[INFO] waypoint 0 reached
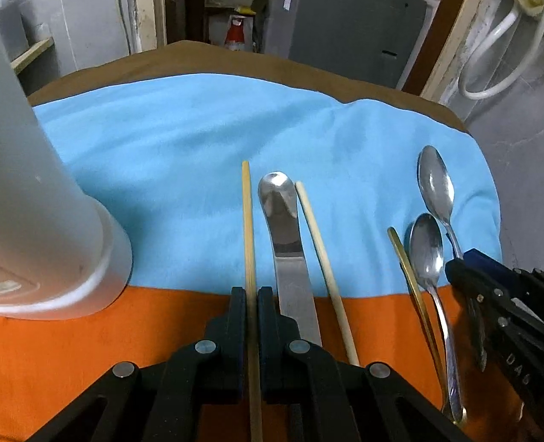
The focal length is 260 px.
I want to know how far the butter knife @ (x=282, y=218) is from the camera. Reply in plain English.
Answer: The butter knife @ (x=282, y=218) has a depth from the camera of 5.5 inches.
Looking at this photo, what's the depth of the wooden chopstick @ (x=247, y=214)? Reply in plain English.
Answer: From the viewpoint of this photo, the wooden chopstick @ (x=247, y=214) is 5.4 inches away.
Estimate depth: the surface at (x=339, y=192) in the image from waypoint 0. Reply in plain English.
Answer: From where the picture was taken, the surface at (x=339, y=192) in the image from waypoint 0 is about 6.0 inches away.
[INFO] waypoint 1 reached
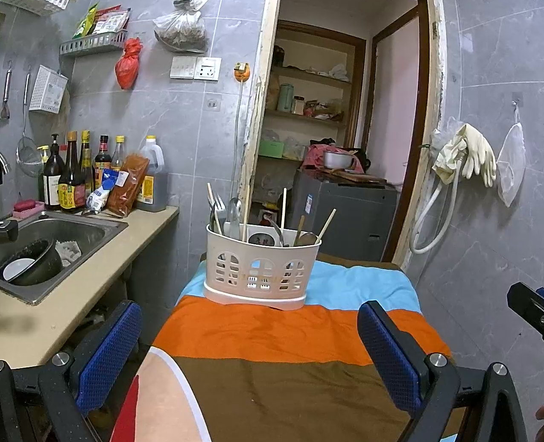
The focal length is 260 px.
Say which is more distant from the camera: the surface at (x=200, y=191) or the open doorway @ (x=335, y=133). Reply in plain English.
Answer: When the surface at (x=200, y=191) and the open doorway @ (x=335, y=133) are compared by camera distance, the farther is the open doorway @ (x=335, y=133).
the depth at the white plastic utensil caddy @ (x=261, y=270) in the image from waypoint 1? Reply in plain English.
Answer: The distance from the camera to the white plastic utensil caddy @ (x=261, y=270) in the image from waypoint 1 is 16.1 inches.
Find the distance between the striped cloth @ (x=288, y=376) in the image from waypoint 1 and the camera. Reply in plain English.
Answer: The estimated depth of the striped cloth @ (x=288, y=376) in the image from waypoint 1 from the camera is 11.8 inches.
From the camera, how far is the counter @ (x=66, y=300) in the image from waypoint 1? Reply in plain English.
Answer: Relative to the camera, the counter @ (x=66, y=300) in the image from waypoint 1 sits at a depth of 12.9 inches.
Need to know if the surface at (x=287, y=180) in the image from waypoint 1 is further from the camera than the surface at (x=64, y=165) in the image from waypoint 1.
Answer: Yes
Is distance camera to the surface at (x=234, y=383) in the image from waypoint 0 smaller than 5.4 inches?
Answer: Yes
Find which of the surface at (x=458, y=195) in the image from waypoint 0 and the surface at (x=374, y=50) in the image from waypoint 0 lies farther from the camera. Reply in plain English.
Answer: Of the surface at (x=458, y=195) in the image from waypoint 0 and the surface at (x=374, y=50) in the image from waypoint 0, the one sitting further away is the surface at (x=374, y=50) in the image from waypoint 0.
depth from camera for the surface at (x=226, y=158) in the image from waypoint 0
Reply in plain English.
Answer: The camera is separated from the surface at (x=226, y=158) in the image from waypoint 0 by 5.8 inches.
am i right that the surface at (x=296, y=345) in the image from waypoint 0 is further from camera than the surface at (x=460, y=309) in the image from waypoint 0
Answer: No
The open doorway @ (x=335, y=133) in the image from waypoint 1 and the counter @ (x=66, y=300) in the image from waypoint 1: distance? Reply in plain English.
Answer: The direct distance between the open doorway @ (x=335, y=133) in the image from waypoint 1 and the counter @ (x=66, y=300) in the image from waypoint 1 works out to 85.8 inches.
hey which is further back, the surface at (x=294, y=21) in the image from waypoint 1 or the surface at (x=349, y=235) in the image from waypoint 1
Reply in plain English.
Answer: Between the surface at (x=294, y=21) in the image from waypoint 1 and the surface at (x=349, y=235) in the image from waypoint 1, the greater distance from the camera belongs to the surface at (x=294, y=21) in the image from waypoint 1.
